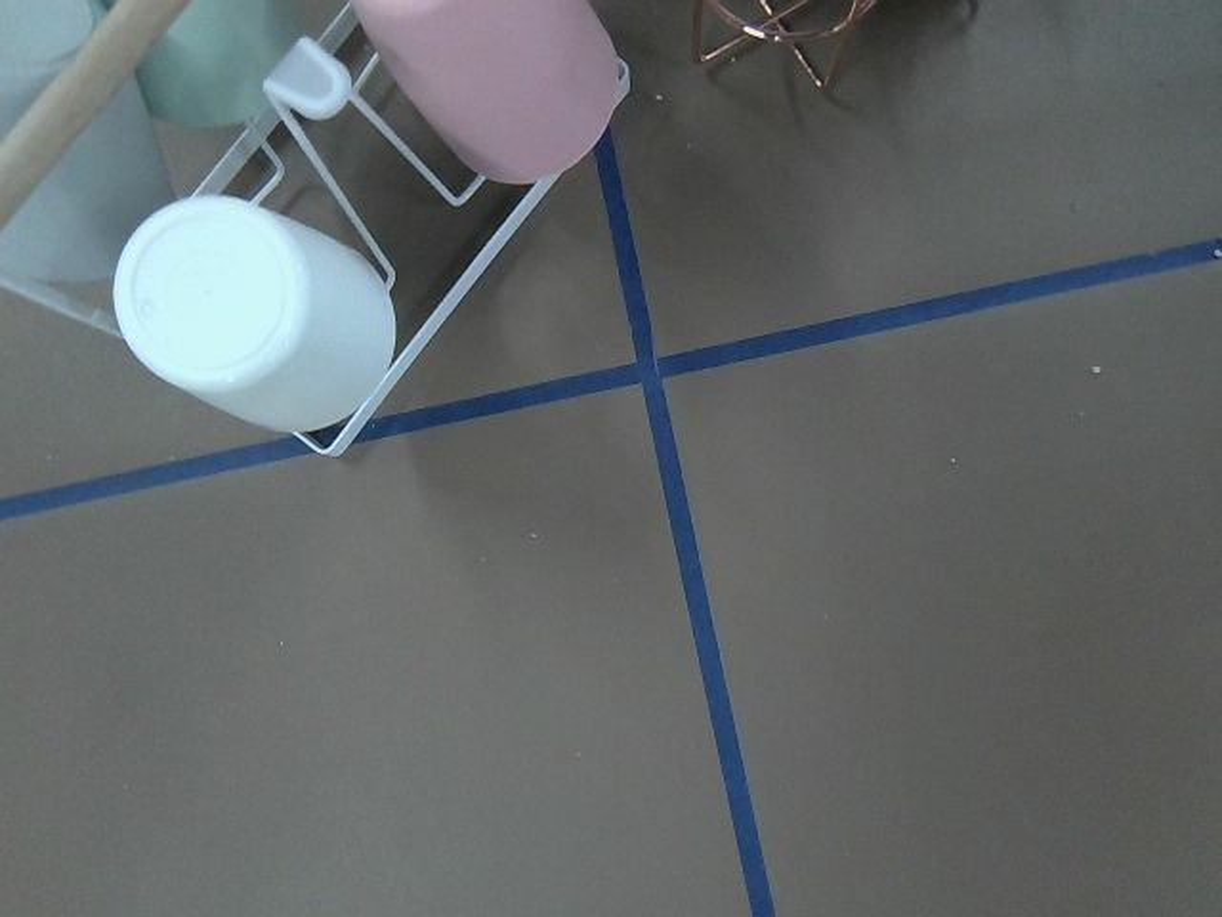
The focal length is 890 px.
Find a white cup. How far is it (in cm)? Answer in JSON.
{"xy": [256, 314], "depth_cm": 25.4}
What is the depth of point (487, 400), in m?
0.417
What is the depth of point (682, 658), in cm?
40.2
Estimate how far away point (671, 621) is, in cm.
40.3
